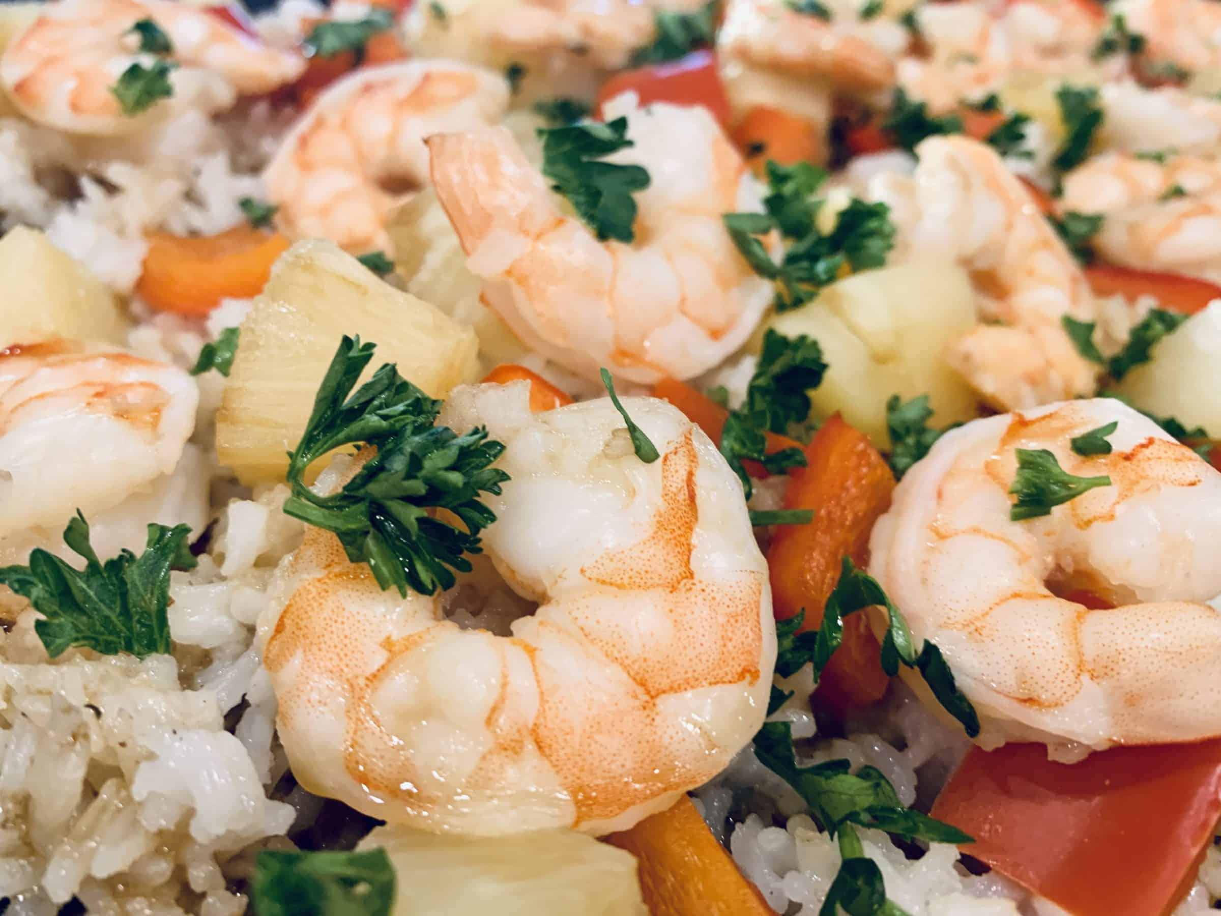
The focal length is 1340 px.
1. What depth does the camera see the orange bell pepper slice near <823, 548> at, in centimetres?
14.4 centimetres
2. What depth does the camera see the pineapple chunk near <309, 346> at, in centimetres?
14.3 centimetres
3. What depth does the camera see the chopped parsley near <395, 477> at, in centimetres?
12.0 centimetres
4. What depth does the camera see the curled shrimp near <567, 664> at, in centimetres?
11.4 centimetres
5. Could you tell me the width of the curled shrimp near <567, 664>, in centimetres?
4.4 centimetres
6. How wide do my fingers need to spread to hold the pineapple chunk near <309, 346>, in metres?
0.025 metres
